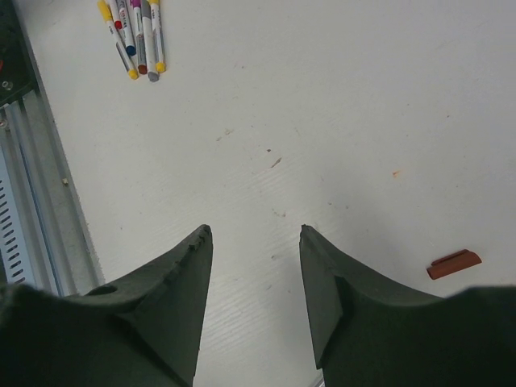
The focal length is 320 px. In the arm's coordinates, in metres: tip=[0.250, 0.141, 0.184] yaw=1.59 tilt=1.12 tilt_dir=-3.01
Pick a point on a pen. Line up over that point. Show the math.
Pen: at (130, 68)
Going straight down, the gripper lands at: (297, 251)
Gap right in the picture ≈ -0.204 m
Gap up in the picture ≈ 0.228 m
Picture right, in the arm's axes = (cos(yaw), sin(yaw)) = (cos(1.59), sin(1.59)) = (-0.019, 1.000)
Picture up, in the arm's axes = (-sin(yaw), cos(yaw)) = (-1.000, -0.019)
Move = gap right × picture right + gap up × picture up = -0.204 × (-0.019, 1.000) + 0.228 × (-1.000, -0.019) = (-0.224, -0.208) m
Target = tip + move = (0.250, 0.141) + (-0.224, -0.208) = (0.026, -0.067) m
Length of the move = √((-0.224)² + (-0.208)²) = 0.306 m
Lined up already (within 0.02 m)? 0.306 ≥ 0.02, so no
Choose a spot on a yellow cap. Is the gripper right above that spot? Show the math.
Yellow cap: at (105, 15)
Going straight down, the gripper lands at: (297, 251)
Gap right in the picture ≈ -0.251 m
Gap up in the picture ≈ 0.315 m
Picture right, in the arm's axes = (cos(yaw), sin(yaw)) = (cos(1.59), sin(1.59)) = (-0.019, 1.000)
Picture up, in the arm's axes = (-sin(yaw), cos(yaw)) = (-1.000, -0.019)
Move = gap right × picture right + gap up × picture up = -0.251 × (-0.019, 1.000) + 0.315 × (-1.000, -0.019) = (-0.310, -0.257) m
Target = tip + move = (0.250, 0.141) + (-0.310, -0.257) = (-0.060, -0.116) m
Length of the move = √((-0.310)² + (-0.257)²) = 0.403 m
Lined up (within 0.02 m)? 0.403 ≥ 0.02, so no
